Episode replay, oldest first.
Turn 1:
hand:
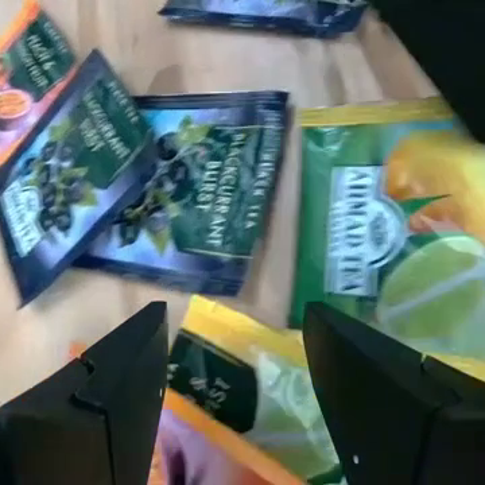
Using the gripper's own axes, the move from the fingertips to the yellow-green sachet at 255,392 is 3 mm to the right, 19 mm down and 6 mm back.
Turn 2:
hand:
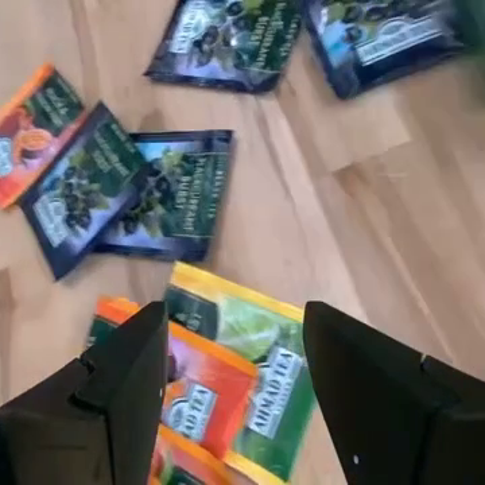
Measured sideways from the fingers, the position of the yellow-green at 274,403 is 16 mm to the right.
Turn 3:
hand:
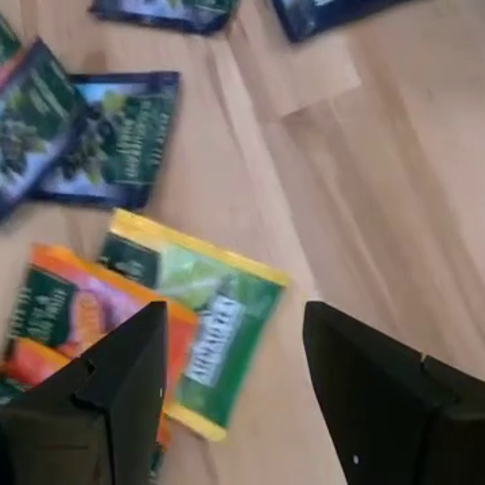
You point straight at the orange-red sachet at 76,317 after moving 61 mm to the left and 32 mm down.
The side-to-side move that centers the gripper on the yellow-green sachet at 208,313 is 9 mm to the left.
